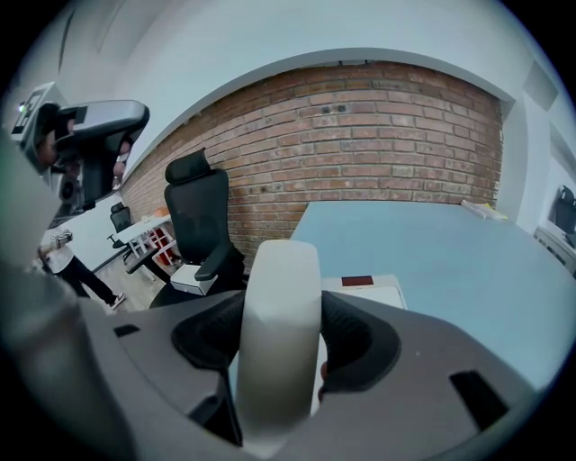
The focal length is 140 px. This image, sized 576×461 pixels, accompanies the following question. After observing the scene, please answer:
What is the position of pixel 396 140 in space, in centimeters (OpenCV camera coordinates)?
(49.0, -39.2, 45.2)

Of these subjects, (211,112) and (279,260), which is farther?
(211,112)

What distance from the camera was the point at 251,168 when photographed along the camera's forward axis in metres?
0.744

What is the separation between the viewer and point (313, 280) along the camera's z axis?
8.7cm

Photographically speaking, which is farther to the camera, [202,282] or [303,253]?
[202,282]

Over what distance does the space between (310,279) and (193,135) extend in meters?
1.189

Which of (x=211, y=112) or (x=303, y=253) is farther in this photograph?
(x=211, y=112)

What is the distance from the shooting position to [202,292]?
0.575 m

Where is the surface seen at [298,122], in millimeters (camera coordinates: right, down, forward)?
(51, -502, 560)

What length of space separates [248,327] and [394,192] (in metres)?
0.769

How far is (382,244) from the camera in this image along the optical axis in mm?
342

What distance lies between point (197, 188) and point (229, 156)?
0.275 m

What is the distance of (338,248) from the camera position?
36.2 cm

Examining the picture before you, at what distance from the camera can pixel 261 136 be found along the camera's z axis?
0.642 metres

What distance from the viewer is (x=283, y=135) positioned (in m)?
0.609

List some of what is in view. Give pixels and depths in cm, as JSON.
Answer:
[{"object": "handset", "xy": [278, 334], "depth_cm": 6.7}]

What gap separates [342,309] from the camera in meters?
0.063

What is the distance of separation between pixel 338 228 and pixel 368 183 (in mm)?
335
